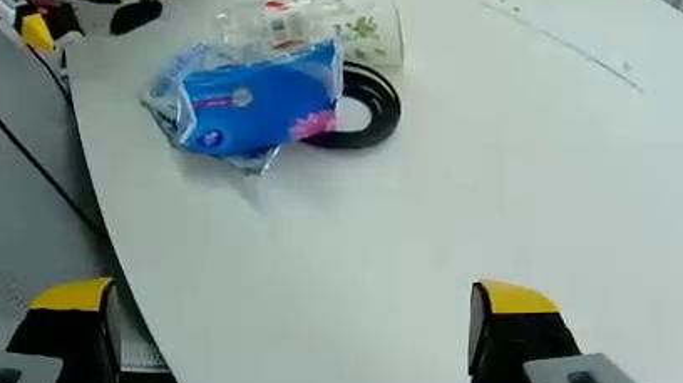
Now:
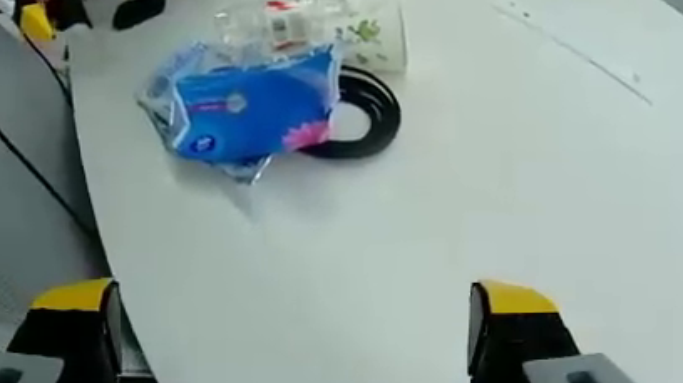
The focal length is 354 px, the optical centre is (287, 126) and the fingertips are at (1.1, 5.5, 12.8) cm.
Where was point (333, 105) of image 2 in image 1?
[338, 97]
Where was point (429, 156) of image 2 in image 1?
[427, 150]
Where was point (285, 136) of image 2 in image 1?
[292, 127]
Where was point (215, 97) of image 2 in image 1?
[221, 93]
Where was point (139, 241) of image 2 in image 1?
[148, 236]
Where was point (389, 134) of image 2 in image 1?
[390, 125]
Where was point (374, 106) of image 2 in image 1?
[374, 99]
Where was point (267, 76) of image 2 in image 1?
[271, 71]
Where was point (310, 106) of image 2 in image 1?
[316, 97]
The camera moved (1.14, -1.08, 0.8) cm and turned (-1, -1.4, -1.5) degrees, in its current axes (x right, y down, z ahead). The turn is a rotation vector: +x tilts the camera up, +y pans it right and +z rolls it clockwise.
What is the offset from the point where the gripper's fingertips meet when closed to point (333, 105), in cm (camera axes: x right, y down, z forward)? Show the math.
Match in image 1: (338, 97)
Lens distortion: small
With the camera's turn undone = (338, 97) rotated by (1, 1.4, 1.5) degrees = (348, 92)
Parallax in x = 348 − 333 = 15 px
Pixels from centre = 348 − 287 = 61 px
Depth = (focal length × move right − pixels from centre × move ahead) / parallax = (354 × 1.14 − 61 × 0.8) / 15 = (403.56 − 48.8) / 15 = 354.76 / 15 = 23.7 cm
Right of the camera = (x − centre x) × depth / focal length = (333 − 287) × 23.7 / 354 = 3.1 cm
Down from the camera = (y − centre y) × depth / focal length = (105 − 126) × 23.7 / 354 = -1.4 cm
From the fingertips = (right, down, depth) − fingertips = (3.1, -1.4, 23.7) − (1.1, 5.5, 12.8) = (2.0, -6.9, 10.9) cm
Between the fingers? no
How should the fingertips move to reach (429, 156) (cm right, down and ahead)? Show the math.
Match in image 1: (427, 150)
Lens distortion: small
With the camera's turn undone = (427, 150) rotated by (1, 1.4, 1.5) degrees = (436, 148)
Parallax in y = 148 − 156 = -8 px, too small to triangulate
Estimated depth ≈ 27.6 cm
Right of the camera ≈ 11.7 cm
Down from the camera ≈ 2.5 cm
From the fingertips = (right, down, depth) − fingertips = (11.7, 2.5, 27.6) − (1.1, 5.5, 12.8) = (10.6, -3.0, 14.8) cm
Between the fingers? no
